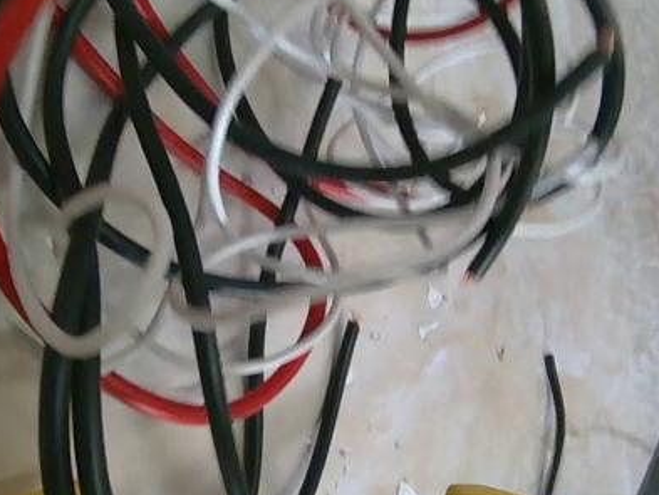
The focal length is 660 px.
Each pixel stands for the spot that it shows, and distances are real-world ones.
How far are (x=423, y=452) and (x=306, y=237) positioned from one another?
0.246ft

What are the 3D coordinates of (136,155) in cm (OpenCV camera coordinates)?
(-3.4, -1.6, 11.3)

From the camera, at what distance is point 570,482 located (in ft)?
0.81

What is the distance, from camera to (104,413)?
0.10 m

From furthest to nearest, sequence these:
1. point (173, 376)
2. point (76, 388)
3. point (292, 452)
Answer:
point (292, 452) → point (173, 376) → point (76, 388)

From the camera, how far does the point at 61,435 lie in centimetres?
7.1

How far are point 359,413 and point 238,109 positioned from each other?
0.07 metres

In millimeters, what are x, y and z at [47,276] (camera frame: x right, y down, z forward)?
(-43, 4, 98)

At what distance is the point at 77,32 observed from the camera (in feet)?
0.34

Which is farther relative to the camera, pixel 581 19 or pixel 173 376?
pixel 581 19

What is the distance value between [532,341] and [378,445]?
100mm

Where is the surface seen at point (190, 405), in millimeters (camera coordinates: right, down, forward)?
(-23, 26, 106)

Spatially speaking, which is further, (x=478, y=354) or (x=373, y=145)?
(x=478, y=354)

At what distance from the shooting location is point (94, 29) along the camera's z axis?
0.11m

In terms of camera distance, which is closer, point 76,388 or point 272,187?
point 76,388

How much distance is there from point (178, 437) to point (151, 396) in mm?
15

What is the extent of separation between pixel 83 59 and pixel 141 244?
3.2cm

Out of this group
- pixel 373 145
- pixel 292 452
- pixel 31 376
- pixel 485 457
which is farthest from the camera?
pixel 485 457

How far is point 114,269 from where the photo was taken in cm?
10.6

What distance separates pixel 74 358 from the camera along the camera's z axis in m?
0.07

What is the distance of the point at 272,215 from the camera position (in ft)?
0.43

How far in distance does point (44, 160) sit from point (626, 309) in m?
0.30

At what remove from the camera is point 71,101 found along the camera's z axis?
0.347 feet
